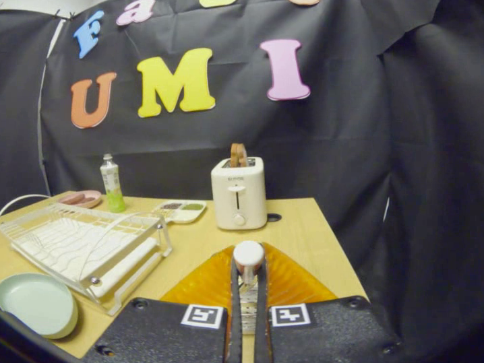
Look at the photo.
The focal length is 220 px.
Question: Width of the white toaster @ (235, 182) please. Tell me briefly.
Answer: About 111 mm across.

